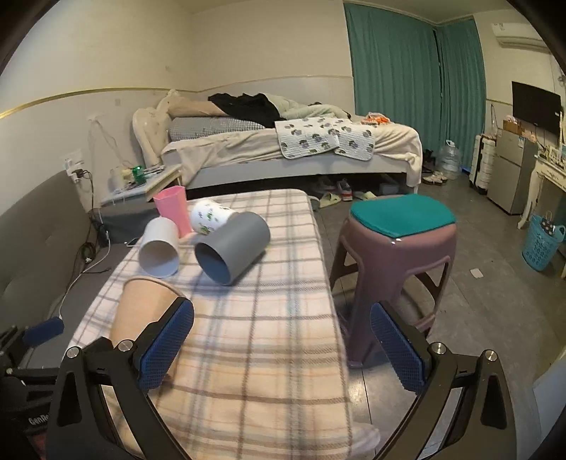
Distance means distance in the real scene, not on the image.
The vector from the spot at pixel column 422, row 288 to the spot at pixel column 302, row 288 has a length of 85.7 centimetres.
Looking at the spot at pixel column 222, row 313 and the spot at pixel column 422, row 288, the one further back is the spot at pixel column 422, row 288.
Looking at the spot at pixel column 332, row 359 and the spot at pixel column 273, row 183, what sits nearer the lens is the spot at pixel column 332, row 359.
